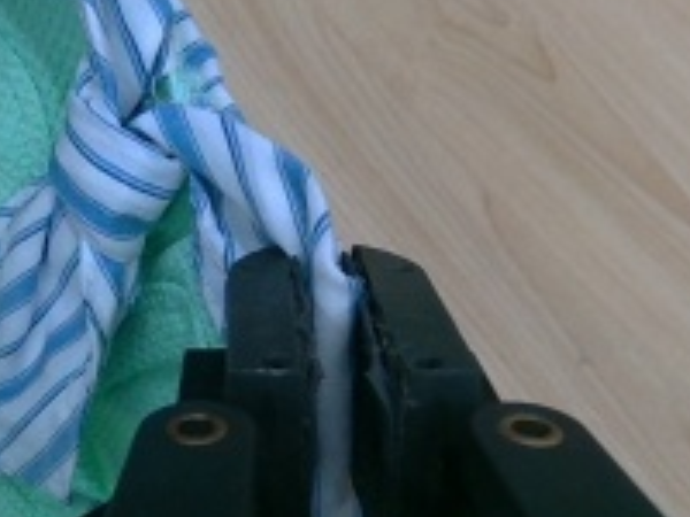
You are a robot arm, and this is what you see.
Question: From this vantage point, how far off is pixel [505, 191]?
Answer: Approximately 24.4 centimeters

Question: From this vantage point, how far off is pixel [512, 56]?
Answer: Approximately 26.1 centimeters

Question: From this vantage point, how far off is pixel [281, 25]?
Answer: Approximately 24.8 centimeters

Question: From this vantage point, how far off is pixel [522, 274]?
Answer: Approximately 23.7 centimeters

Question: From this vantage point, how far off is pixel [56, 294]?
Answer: Approximately 10.4 centimeters

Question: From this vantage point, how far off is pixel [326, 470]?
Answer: Approximately 9.2 centimeters

